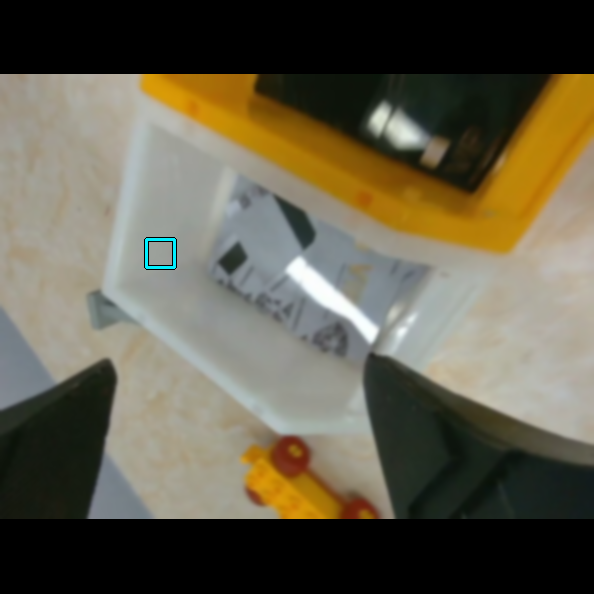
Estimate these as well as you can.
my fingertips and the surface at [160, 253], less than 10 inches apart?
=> yes
